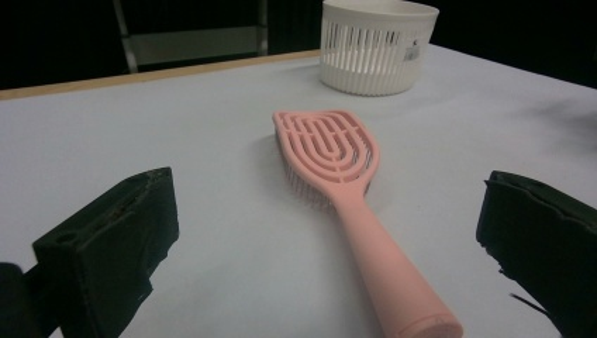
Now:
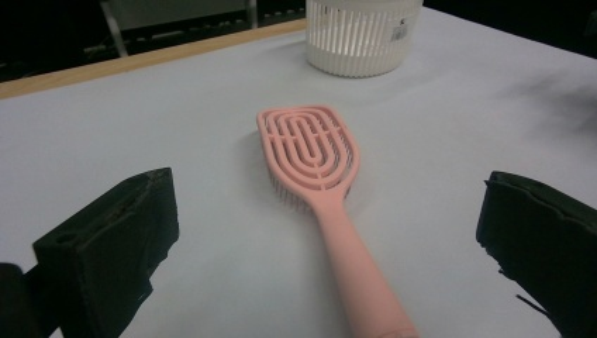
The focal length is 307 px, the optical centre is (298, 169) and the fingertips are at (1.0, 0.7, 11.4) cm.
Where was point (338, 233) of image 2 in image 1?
[361, 222]
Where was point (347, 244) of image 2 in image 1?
[370, 232]
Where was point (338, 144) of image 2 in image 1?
[356, 141]
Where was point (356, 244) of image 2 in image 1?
[381, 232]
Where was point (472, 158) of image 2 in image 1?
[487, 166]
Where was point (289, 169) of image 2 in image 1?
[307, 161]
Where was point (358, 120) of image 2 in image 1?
[372, 130]
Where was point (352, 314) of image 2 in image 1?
[380, 301]
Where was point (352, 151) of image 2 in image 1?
[371, 148]
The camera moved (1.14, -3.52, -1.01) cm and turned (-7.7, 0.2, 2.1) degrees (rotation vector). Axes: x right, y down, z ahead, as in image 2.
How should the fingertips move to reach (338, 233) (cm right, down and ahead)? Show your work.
Match in image 1: (361, 222)
Lens distortion: small
Corrected for the turn = (361, 222) rotated by (7.7, -0.2, -2.1) degrees = (360, 178)
Shift in y = 178 − 233 = -55 px
Pixels from centre = 178 − 169 = 9 px
Depth = (focal length × move down − pixels from centre × move ahead) / shift = (307 × (-3.52) − 9 × (-1.01)) / (-55) = (-1080.64 − (-9.09)) / (-55) = -1071.55 / (-55) = 19.5 cm
Right of the camera = (x − centre x) × depth / focal length = (338 − 298) × 19.5 / 307 = 2.5 cm
Down from the camera = (y − centre y) × depth / focal length = (233 − 169) × 19.5 / 307 = 4.1 cm
From the fingertips = (right, down, depth) − fingertips = (2.5, 4.1, 19.5) − (1.0, 0.7, 11.4) = (1.5, 3.4, 8.1) cm
Would the fingertips close on that exact spot? no
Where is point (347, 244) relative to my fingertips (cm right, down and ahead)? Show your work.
Match in image 1: (370, 232)
Lens distortion: small
Corrected for the turn = (370, 232) rotated by (7.7, -0.2, -2.1) degrees = (369, 187)
Shift in y = 187 − 244 = -57 px
Pixels from centre = 187 − 169 = 18 px
Depth = (focal length × move down − pixels from centre × move ahead) / shift = (307 × (-3.52) − 18 × (-1.01)) / (-57) = (-1080.64 − (-18.18)) / (-57) = -1062.46 / (-57) = 18.6 cm
Right of the camera = (x − centre x) × depth / focal length = (347 − 298) × 18.6 / 307 = 3.0 cm
Down from the camera = (y − centre y) × depth / focal length = (244 − 169) × 18.6 / 307 = 4.5 cm
From the fingertips = (right, down, depth) − fingertips = (3.0, 4.5, 18.6) − (1.0, 0.7, 11.4) = (2.0, 3.8, 7.2) cm
Would the fingertips close on that exact spot? no
